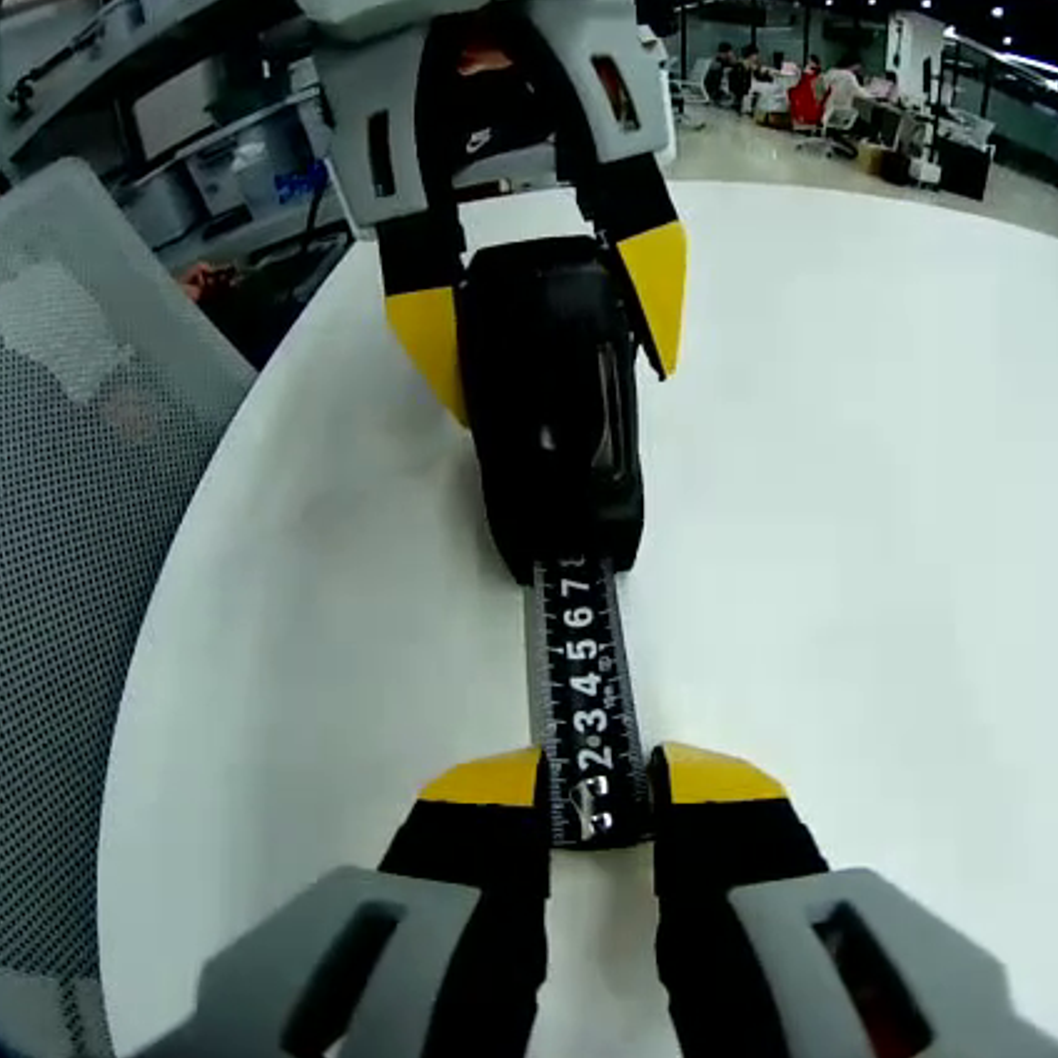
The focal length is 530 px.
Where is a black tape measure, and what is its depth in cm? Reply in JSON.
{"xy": [582, 697], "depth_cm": 12.1}
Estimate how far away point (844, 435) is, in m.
0.200
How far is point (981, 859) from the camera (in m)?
0.090
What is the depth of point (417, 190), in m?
0.119
